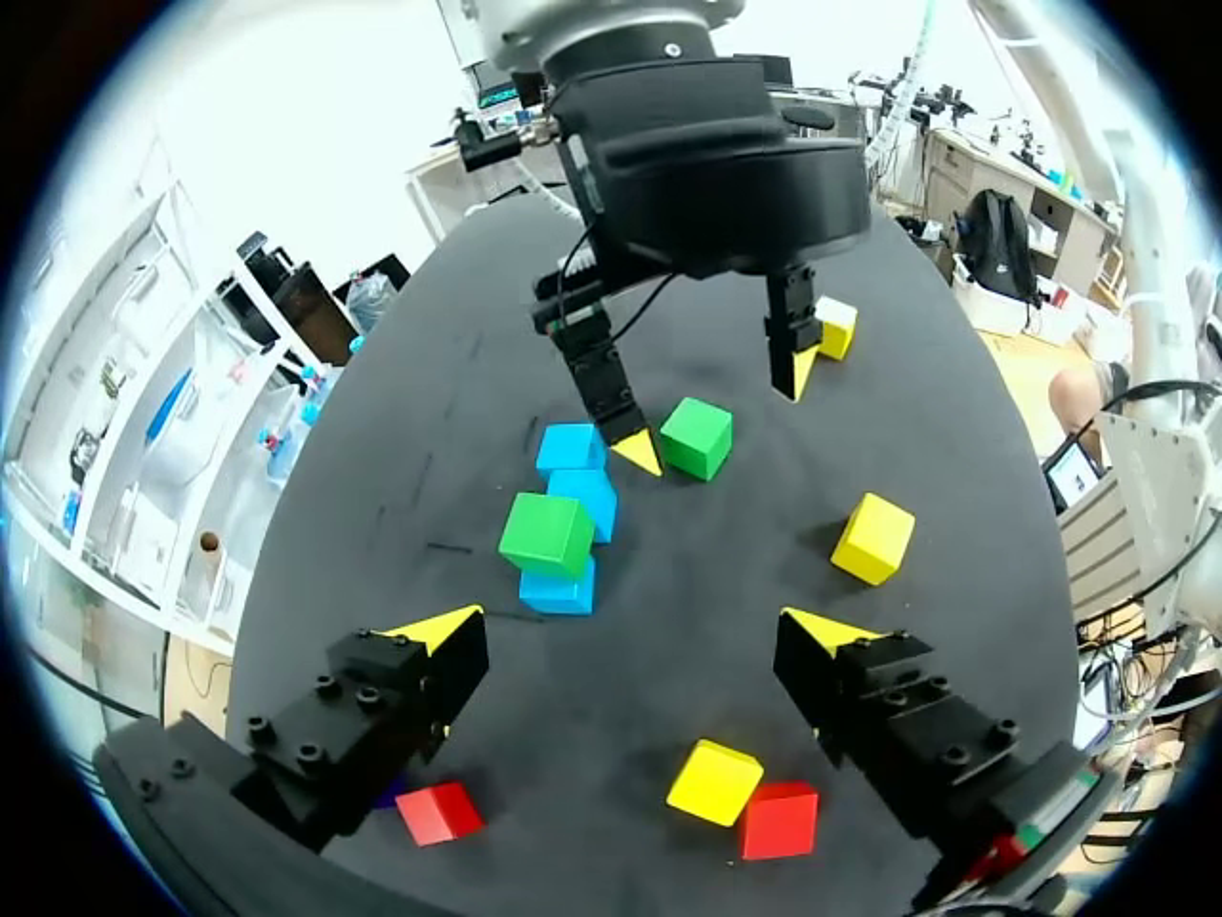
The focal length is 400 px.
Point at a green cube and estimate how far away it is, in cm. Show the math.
Location: (697, 434)
Endpoints: (681, 468), (713, 405)
Size in pixels = sqrt((713 - 681)^2 + (468 - 405)^2) = 71 px
Real size: about 3.9 cm
Depth = focal length * real size / size in pixels = 400 * 3.9 / 71 = 22.0 cm
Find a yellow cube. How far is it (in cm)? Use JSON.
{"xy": [875, 535], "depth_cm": 16.1}
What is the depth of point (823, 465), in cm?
21.9
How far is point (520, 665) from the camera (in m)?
0.191
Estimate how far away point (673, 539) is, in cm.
21.4
